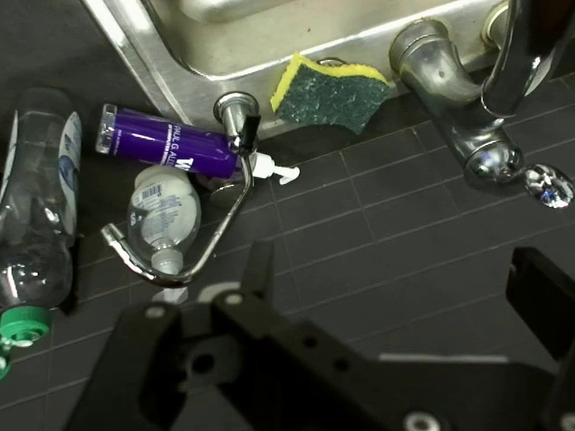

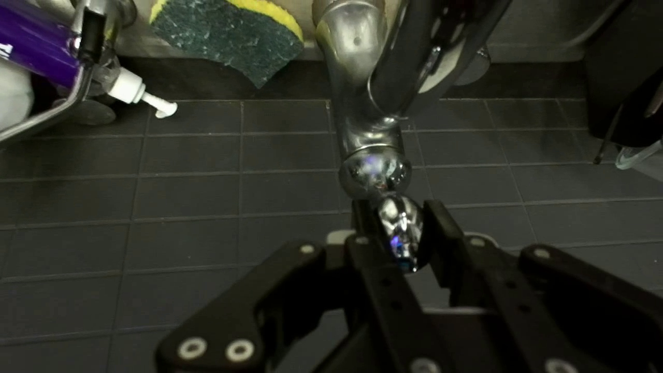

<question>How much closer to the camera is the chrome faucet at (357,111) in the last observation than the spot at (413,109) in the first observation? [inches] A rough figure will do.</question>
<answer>11 inches</answer>
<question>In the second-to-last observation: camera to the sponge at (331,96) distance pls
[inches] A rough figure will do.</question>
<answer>approximately 17 inches</answer>
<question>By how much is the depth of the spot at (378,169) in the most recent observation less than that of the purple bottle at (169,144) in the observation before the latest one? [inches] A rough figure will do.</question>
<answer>7 inches</answer>
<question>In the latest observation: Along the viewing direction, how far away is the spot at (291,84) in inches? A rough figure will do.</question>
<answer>approximately 17 inches</answer>
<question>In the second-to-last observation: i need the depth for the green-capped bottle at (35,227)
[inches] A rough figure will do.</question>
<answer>approximately 15 inches</answer>
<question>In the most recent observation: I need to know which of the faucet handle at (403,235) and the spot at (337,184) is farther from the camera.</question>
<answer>the spot at (337,184)</answer>
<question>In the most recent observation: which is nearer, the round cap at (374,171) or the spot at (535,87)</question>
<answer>the round cap at (374,171)</answer>
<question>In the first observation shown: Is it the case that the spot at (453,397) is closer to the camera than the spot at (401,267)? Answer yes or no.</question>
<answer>yes</answer>
